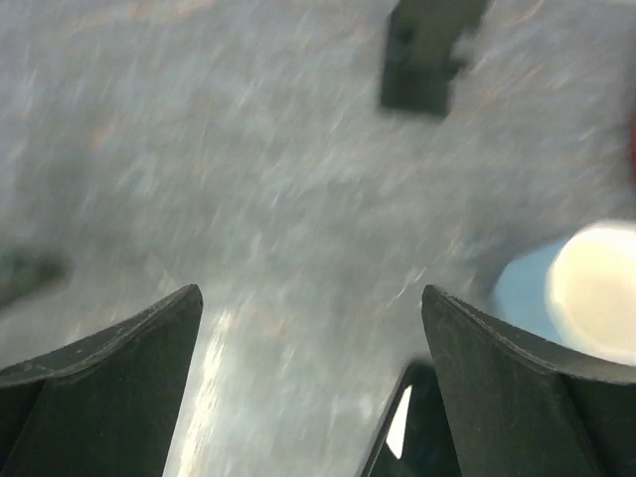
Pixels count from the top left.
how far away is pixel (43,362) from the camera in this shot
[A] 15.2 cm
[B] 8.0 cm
B
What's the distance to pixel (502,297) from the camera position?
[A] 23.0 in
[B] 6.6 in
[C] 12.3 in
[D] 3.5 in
C
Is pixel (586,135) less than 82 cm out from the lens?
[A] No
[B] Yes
B
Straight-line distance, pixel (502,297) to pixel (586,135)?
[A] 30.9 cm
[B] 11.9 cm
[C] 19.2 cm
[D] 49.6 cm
C
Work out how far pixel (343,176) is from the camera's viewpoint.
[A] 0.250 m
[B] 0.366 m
B
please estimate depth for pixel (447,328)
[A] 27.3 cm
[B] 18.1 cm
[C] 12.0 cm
C
